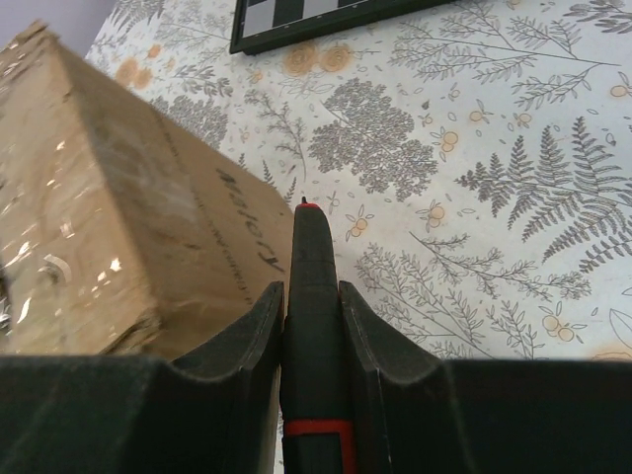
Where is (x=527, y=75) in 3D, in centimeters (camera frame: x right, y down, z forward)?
(15.5, -12.1, 28.1)

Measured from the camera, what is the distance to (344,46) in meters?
0.36

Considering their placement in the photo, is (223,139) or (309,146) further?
(223,139)

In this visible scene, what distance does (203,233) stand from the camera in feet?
0.54

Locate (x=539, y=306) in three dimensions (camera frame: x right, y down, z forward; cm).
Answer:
(14.5, 4.2, 25.1)

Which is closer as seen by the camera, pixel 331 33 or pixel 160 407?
pixel 160 407

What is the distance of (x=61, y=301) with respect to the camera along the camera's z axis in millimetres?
126

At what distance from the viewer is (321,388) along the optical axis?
0.324 feet

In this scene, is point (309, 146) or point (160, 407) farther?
point (309, 146)

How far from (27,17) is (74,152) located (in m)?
0.58

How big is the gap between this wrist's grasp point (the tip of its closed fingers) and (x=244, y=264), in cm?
4.7

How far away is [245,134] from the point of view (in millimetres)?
397

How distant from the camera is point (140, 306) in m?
0.11

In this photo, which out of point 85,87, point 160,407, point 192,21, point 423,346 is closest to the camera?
point 160,407

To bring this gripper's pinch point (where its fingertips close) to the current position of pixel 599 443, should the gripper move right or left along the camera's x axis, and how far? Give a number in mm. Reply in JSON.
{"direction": "right", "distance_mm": 23}

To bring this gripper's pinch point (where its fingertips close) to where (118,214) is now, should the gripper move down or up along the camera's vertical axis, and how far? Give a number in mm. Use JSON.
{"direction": "up", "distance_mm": 28}

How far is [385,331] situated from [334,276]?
0.04m

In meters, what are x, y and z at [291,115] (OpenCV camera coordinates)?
(-0.024, -0.122, 0.374)

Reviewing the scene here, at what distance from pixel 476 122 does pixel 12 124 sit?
28.4cm

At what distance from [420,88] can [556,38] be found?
0.10 m

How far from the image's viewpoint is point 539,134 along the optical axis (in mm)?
270

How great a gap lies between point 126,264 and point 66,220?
0.04 m

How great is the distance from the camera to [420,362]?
0.246ft

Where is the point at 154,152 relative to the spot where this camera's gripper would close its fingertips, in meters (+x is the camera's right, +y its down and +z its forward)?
(-0.073, -0.060, 0.027)

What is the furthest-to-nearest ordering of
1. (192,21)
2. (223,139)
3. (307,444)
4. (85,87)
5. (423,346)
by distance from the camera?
(192,21) > (223,139) > (423,346) > (85,87) > (307,444)

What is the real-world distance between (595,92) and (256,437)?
0.31 metres

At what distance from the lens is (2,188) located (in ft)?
0.51
